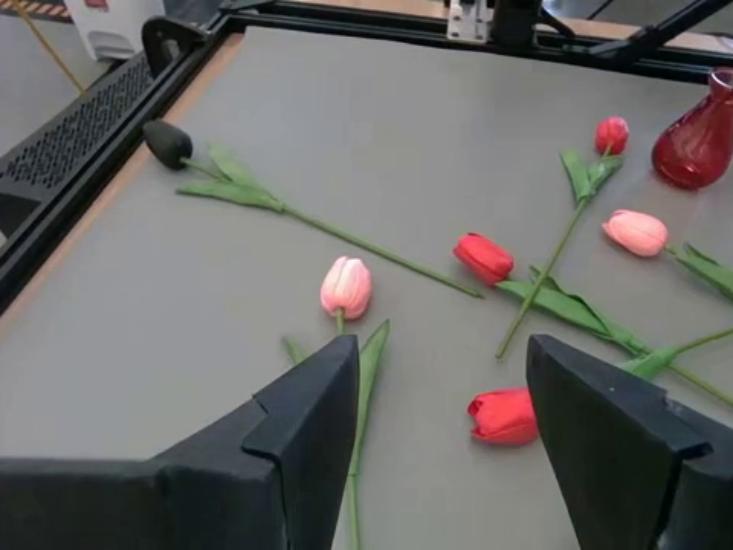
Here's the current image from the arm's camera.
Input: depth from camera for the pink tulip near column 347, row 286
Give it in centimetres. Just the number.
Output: 34.1
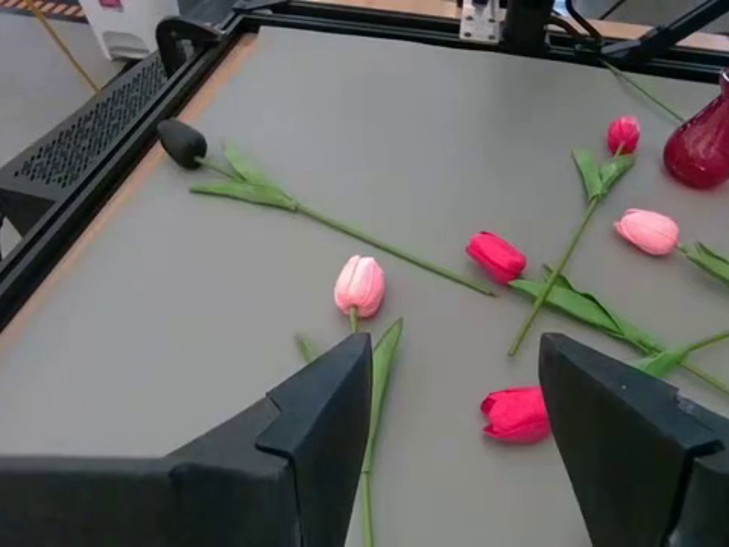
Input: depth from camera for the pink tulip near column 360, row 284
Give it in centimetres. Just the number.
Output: 34.2
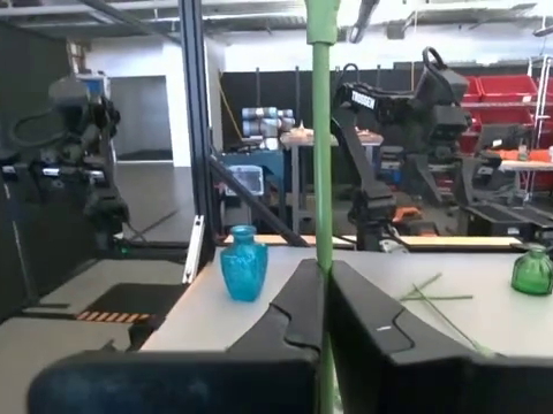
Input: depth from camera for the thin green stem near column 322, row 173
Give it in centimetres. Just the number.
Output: 10.8
